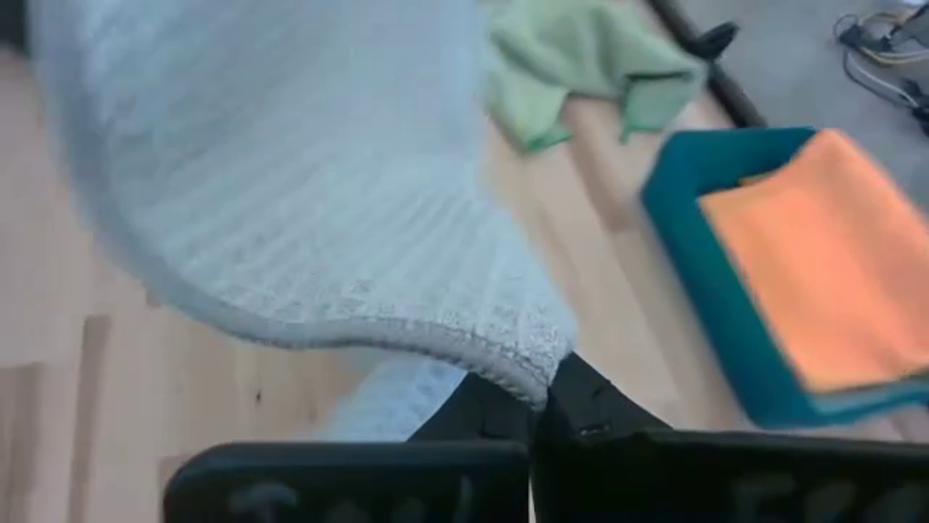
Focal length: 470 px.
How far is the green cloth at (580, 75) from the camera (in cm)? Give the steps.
Actual size: about 21.9 cm
Endpoints: (488, 75), (704, 75)
Apparent size = 704 - 488 = 216 px
Depth = focal length * actual size / apparent size = 470 * 21.9 / 216 = 47.7 cm
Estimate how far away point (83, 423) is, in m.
0.27
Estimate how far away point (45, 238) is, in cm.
32.0
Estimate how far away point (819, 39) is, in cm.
246.7
